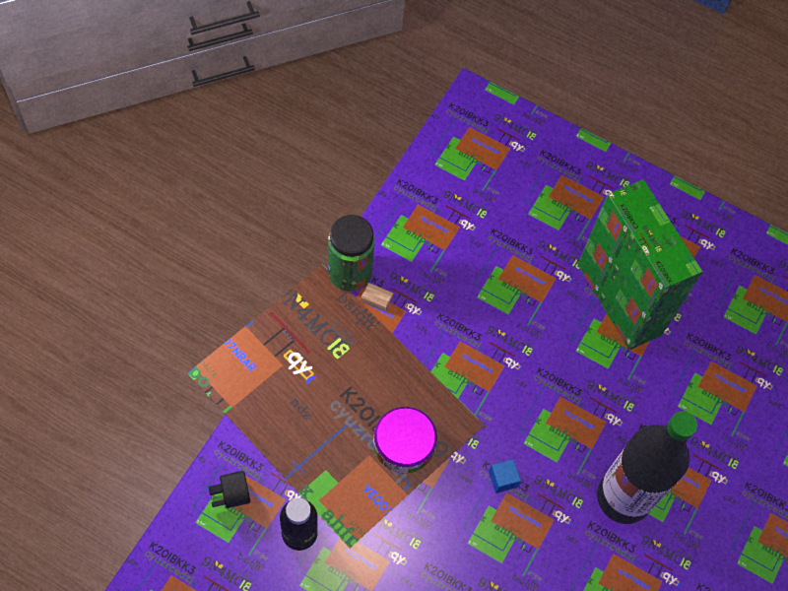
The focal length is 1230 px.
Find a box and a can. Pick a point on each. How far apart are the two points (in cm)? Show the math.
Box: pixel (637, 264), depth ≈ 161.9 cm
Can: pixel (405, 439), depth ≈ 164.6 cm
Difference in the image plane ≈ 38.4 cm
Depth difference = 164.6 − 161.9 = 2.7 cm
Distance = √(difference in the image plane² + depth difference²) = √(38.4² + 2.7²) = 38.5 cm
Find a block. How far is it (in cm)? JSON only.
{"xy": [376, 296], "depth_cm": 175.2}
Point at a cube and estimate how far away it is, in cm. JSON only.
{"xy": [504, 476], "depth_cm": 163.7}
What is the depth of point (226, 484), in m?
1.602
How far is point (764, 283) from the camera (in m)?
1.816
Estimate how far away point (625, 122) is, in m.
2.724
